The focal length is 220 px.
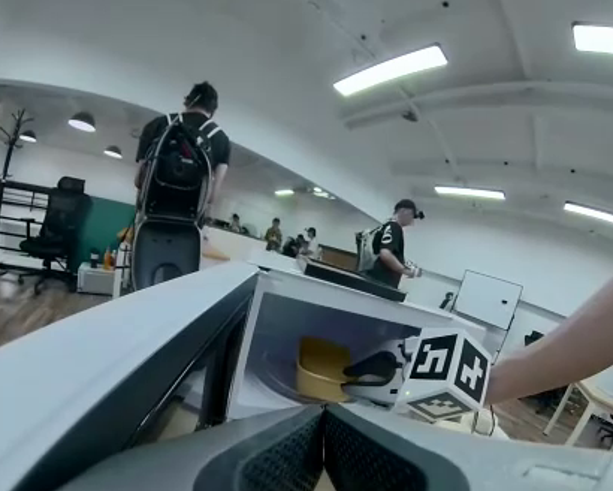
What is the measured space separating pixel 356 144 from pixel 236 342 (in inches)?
180.16

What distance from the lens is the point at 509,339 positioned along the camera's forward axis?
10.342ft

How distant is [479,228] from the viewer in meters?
4.210

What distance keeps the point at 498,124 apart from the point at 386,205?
109.68 inches

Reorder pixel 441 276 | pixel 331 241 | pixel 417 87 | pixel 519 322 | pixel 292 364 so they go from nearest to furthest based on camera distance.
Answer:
pixel 292 364, pixel 417 87, pixel 519 322, pixel 441 276, pixel 331 241

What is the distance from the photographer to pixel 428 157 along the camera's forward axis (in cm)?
396.5

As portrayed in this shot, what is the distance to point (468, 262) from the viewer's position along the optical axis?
4206mm

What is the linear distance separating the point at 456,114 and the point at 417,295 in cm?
388.9

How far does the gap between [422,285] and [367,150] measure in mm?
3289

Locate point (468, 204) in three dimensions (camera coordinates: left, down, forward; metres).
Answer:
(-3.582, -1.059, 4.427)

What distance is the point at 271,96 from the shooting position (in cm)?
319.0

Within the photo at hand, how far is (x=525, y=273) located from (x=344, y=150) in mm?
4210

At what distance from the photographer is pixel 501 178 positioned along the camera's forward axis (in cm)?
330.2

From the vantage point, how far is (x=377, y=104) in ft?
10.592

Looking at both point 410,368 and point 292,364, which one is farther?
point 292,364

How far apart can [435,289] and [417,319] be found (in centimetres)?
525.8

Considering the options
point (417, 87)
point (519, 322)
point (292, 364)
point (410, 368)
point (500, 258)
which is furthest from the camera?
point (500, 258)

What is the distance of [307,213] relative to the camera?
607.0 cm

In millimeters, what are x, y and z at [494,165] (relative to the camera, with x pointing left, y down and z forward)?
(-3130, -1517, 3157)

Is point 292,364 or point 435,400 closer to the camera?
point 435,400

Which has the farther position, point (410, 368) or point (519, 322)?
point (519, 322)

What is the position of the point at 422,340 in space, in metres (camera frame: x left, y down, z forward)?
(-0.134, 0.106, 0.225)

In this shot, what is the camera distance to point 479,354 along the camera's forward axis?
178 millimetres
